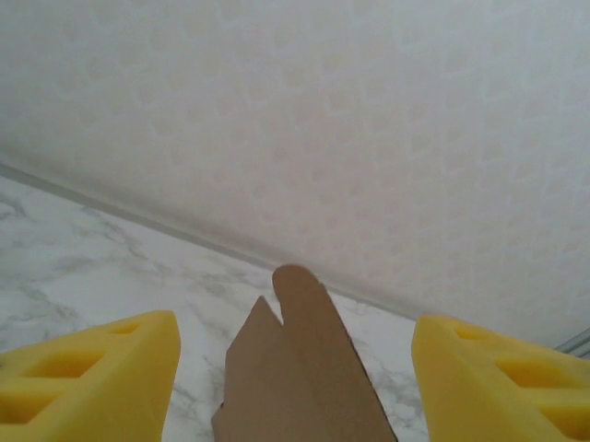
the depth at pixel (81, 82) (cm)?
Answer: about 45.6 centimetres
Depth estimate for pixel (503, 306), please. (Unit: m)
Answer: about 0.706 metres
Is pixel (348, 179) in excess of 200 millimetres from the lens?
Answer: yep
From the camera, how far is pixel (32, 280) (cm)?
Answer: about 42.1 centimetres
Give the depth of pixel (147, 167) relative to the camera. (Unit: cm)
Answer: about 53.1 centimetres
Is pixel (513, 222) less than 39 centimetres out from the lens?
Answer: nope
